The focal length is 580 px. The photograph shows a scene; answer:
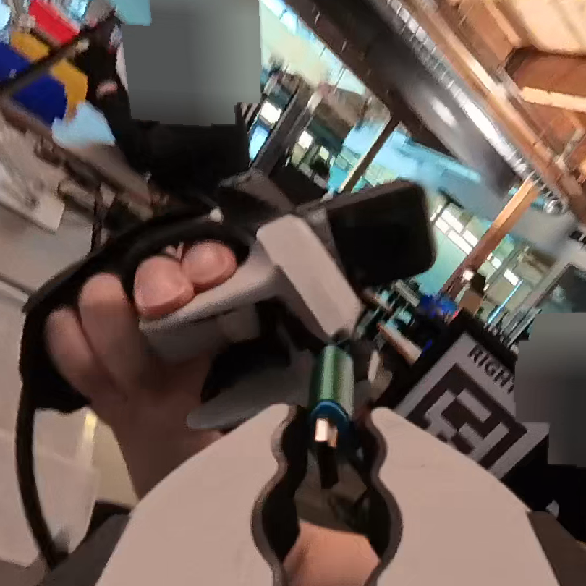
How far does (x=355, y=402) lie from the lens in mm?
155

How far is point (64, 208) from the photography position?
1393 millimetres

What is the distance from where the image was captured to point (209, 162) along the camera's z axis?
225.8 centimetres

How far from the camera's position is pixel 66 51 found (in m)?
1.078

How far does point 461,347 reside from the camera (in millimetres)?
887
